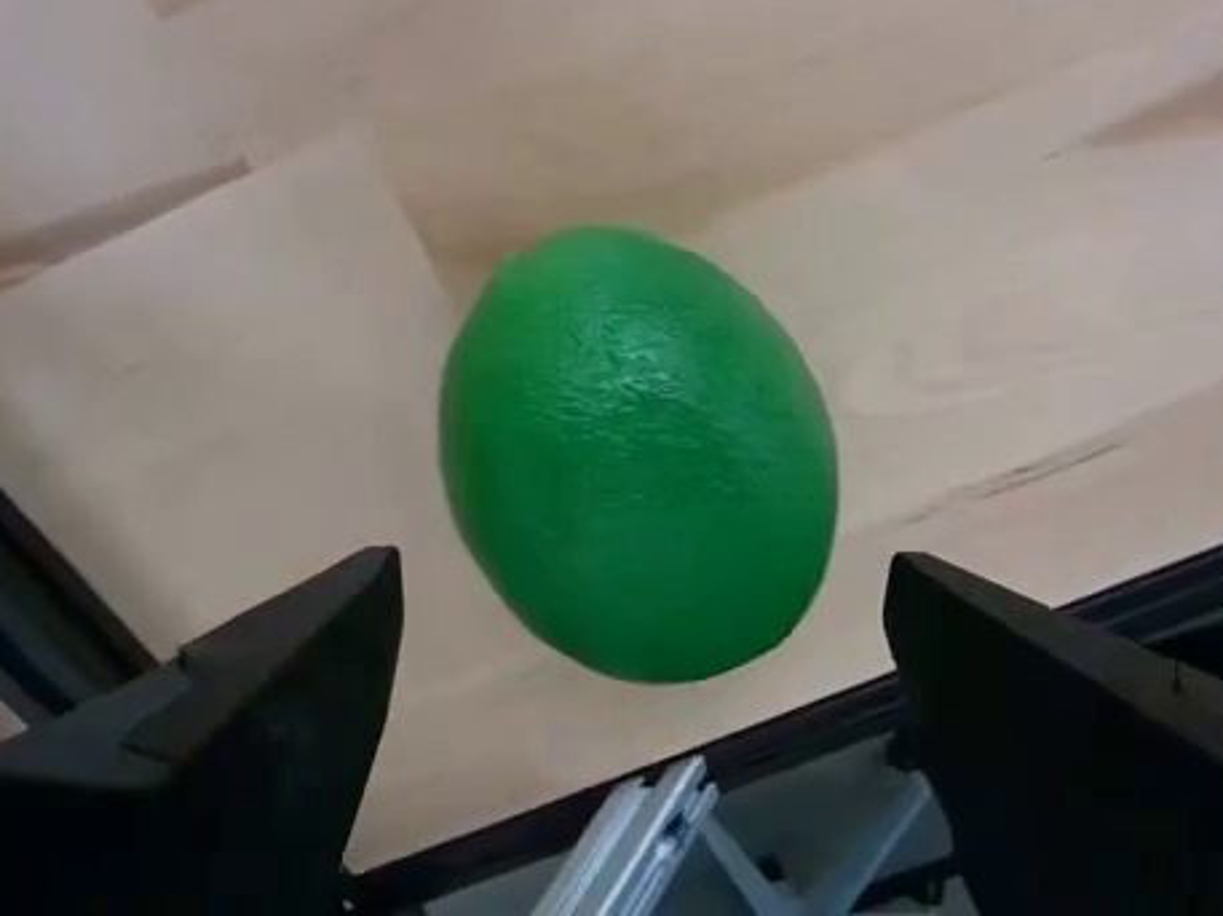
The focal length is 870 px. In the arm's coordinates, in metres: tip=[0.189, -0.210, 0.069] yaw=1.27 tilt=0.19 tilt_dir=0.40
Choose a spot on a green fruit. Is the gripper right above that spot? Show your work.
Green fruit: at (638, 451)
Spot straight below the gripper: (632, 495)
Gap right in the picture ≈ 0.001 m
Gap up in the picture ≈ 0.006 m
Picture right, in the arm's axes = (cos(yaw), sin(yaw)) = (cos(1.27), sin(1.27)) = (0.296, 0.955)
Picture up, in the arm's axes = (-sin(yaw), cos(yaw)) = (-0.955, 0.296)
Move = gap right × picture right + gap up × picture up = 0.001 × (0.296, 0.955) + 0.006 × (-0.955, 0.296) = (-0.005, 0.003) m
Goal = tip + move = (0.189, -0.210) + (-0.005, 0.003) = (0.184, -0.207) m
Length of the move = √((-0.005)² + 0.003²) = 0.006 m
Lined up (within 0.02 m)? 0.006 < 0.02, so yes
